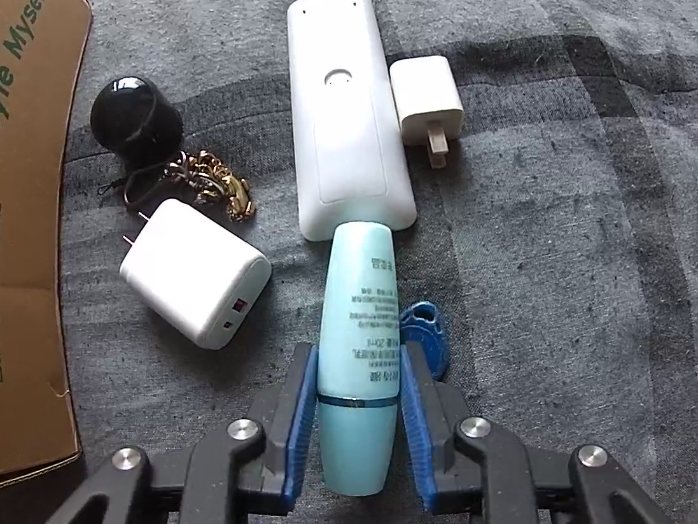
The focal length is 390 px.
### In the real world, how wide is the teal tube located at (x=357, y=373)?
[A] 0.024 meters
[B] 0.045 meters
A

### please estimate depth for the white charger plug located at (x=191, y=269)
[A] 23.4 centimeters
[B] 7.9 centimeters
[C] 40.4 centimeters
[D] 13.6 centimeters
D

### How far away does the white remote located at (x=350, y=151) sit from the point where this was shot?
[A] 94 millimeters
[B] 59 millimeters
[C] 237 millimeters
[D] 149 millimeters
D

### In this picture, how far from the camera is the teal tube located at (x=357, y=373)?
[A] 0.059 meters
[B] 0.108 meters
B

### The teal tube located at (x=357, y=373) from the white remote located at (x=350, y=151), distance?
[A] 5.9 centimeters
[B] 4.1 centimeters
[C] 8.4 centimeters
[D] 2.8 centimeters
C

